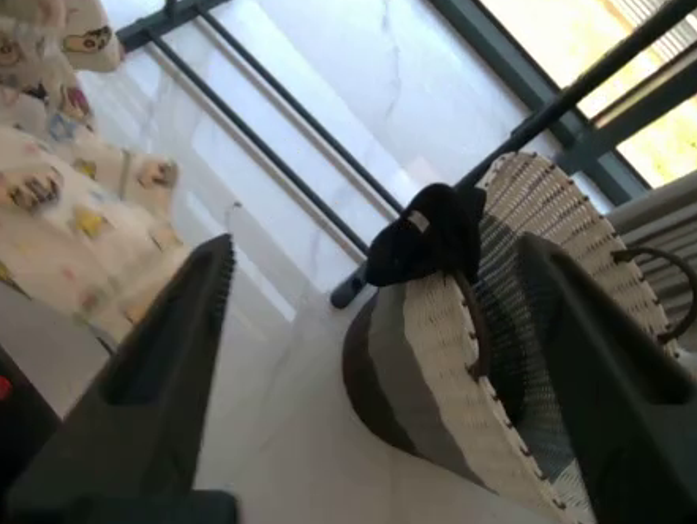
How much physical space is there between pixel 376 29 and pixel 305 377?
2.679ft

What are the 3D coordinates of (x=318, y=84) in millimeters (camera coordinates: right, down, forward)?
(-66, -383, 1105)

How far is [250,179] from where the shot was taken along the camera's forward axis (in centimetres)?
100.1

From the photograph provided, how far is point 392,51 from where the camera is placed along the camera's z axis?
3.953 ft

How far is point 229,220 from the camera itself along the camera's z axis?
96.4cm

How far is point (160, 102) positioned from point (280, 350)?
539mm

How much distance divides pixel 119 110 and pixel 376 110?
0.533 m

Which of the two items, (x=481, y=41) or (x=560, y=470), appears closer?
(x=560, y=470)

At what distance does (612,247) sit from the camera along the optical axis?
838mm

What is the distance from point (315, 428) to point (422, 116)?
720 millimetres

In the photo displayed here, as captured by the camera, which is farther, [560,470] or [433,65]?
[433,65]

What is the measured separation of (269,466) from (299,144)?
62.7 centimetres

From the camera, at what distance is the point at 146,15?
100.9 cm

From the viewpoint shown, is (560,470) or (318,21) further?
(318,21)

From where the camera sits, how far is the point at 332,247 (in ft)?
3.368

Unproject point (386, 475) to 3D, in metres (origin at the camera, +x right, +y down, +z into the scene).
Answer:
(0.072, 0.410, 0.983)

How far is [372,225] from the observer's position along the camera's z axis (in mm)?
1066

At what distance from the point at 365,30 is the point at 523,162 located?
0.557 meters

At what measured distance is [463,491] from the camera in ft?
3.379

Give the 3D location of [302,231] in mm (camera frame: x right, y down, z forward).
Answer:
(-91, -59, 1007)

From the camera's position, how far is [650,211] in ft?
4.240
